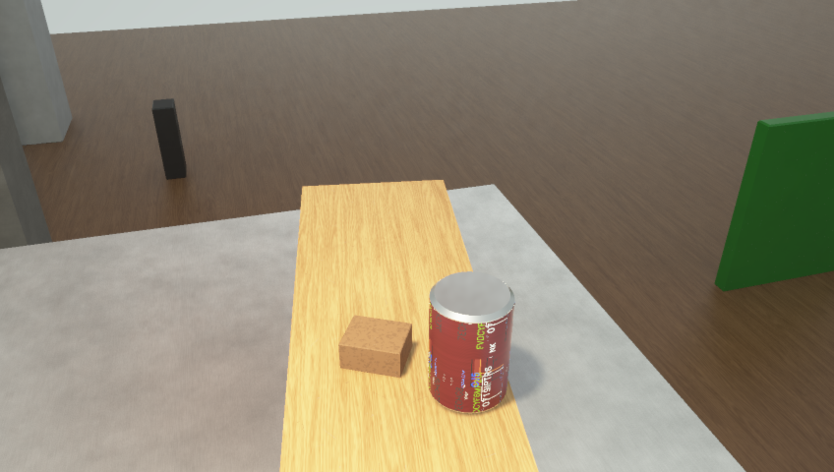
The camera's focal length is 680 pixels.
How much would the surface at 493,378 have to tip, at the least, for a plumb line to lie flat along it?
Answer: 0°
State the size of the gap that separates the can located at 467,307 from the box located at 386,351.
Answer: 0.028 m
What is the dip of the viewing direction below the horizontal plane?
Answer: 30°
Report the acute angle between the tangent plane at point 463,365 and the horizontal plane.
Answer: 90°
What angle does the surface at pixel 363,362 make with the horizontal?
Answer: 90°
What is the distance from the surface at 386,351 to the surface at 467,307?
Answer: 0.114 m
